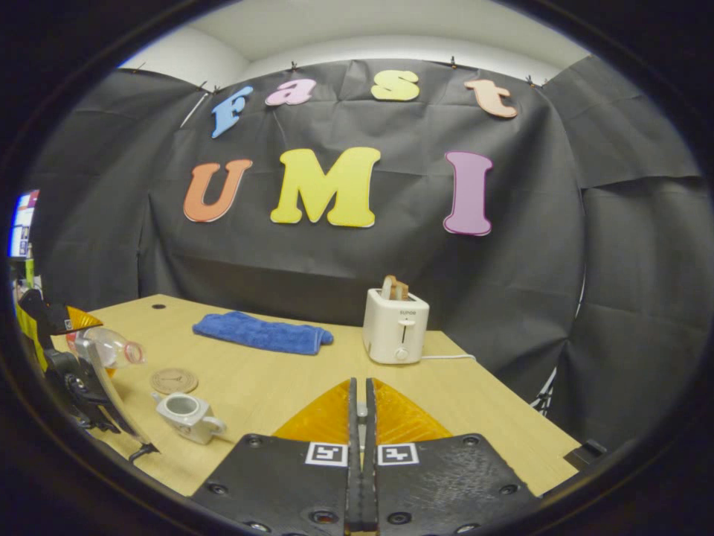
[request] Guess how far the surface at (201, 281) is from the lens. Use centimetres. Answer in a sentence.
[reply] The depth of the surface at (201, 281) is 79.1 cm.
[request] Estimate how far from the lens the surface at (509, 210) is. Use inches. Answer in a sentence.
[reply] Relative to the camera, the surface at (509, 210) sits at a depth of 23.1 in.
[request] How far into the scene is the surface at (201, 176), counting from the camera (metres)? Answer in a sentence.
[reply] From where the picture was taken, the surface at (201, 176) is about 0.795 m away.
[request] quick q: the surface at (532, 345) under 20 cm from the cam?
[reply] No
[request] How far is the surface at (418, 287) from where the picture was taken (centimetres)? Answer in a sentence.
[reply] The estimated depth of the surface at (418, 287) from the camera is 72.5 cm.
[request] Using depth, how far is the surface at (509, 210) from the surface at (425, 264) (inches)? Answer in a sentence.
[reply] The segment joining the surface at (509, 210) and the surface at (425, 264) has a length of 13.0 in.
